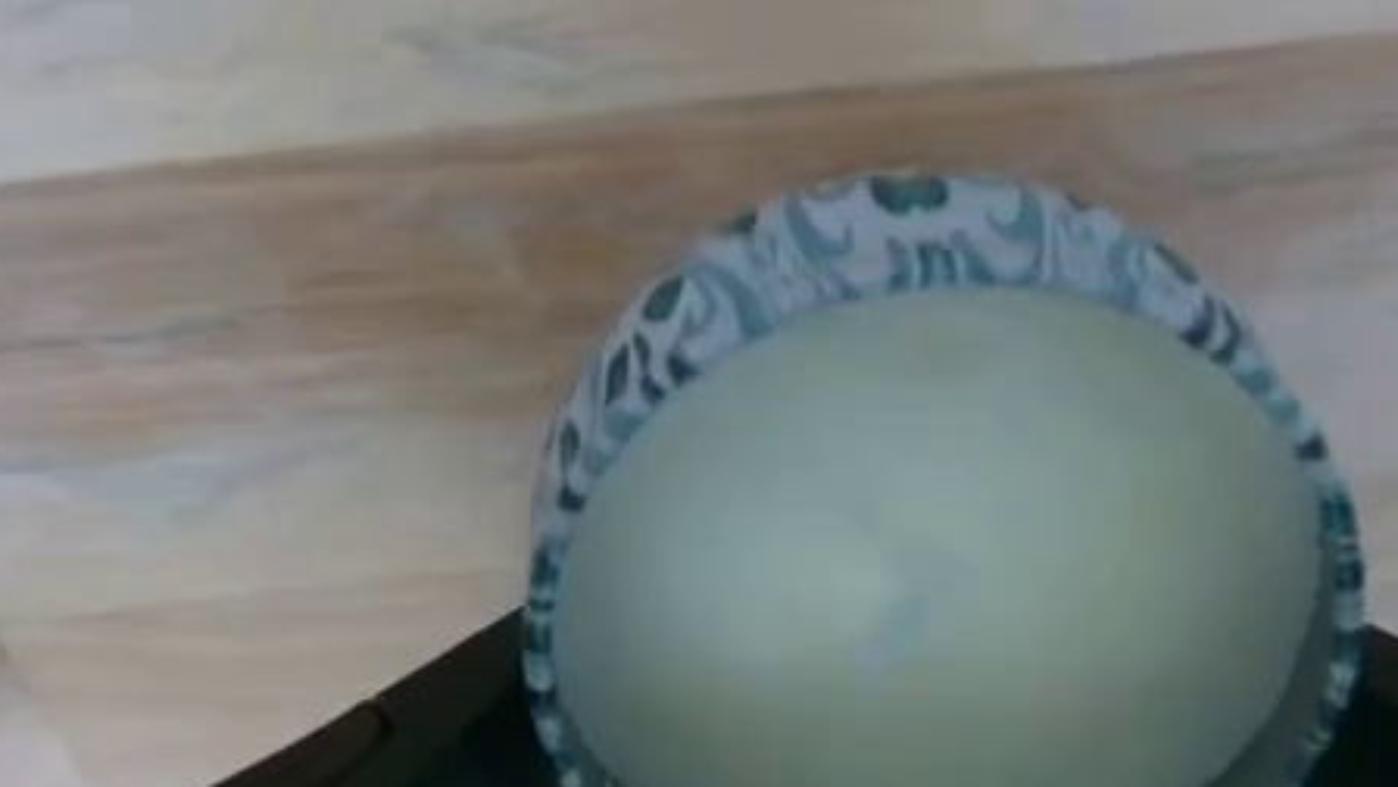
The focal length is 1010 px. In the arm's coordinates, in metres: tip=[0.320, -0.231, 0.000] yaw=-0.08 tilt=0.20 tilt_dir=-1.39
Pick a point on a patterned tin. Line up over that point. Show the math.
Patterned tin: at (937, 585)
Spot straight below the gripper: (881, 598)
Offset right in the image ~ 0.001 m
Offset up in the image ~ 0.019 m
Image right, in the arm's axes = (cos(yaw), sin(yaw)) = (cos(-0.08), sin(-0.08)) = (0.997, -0.080)
Image up, in the arm's axes = (-sin(yaw), cos(yaw)) = (0.080, 0.997)
Move = offset right * image right + offset up * image up = 0.001 * (0.997, -0.080) + 0.019 * (0.080, 0.997) = (0.003, 0.019) m
Target = tip + move = (0.320, -0.231) + (0.003, 0.019) = (0.323, -0.212) m
Distance to move = sqrt(0.003**2 + 0.019**2) = 0.019 m
Lined up to begin with (within 0.02 m)? 0.019 < 0.02, so yes
